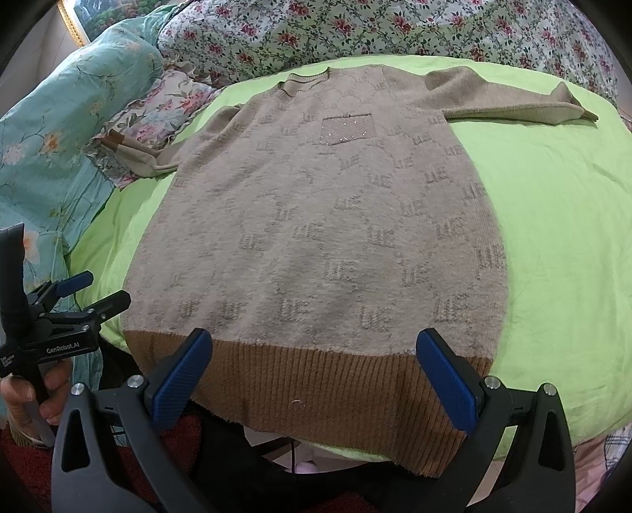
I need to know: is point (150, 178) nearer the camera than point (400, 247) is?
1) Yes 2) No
2
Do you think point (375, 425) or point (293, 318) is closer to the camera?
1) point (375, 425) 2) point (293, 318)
1
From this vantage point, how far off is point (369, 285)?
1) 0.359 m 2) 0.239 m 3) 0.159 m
3
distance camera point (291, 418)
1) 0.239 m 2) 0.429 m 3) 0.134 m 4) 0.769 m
3
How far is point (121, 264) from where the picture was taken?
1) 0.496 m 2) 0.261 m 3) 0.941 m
2
